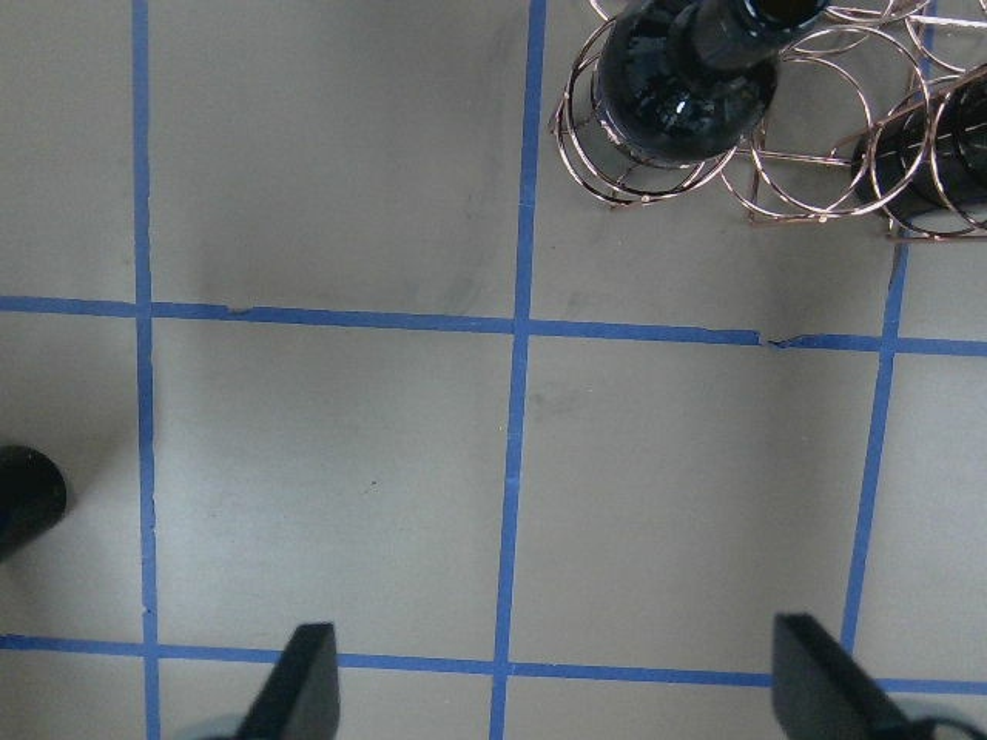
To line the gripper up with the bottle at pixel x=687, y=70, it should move 5.7 cm to the right and 15.8 cm up.
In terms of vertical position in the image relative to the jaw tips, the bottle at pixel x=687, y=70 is further up.
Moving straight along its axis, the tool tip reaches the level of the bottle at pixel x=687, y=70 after 11.4 cm.
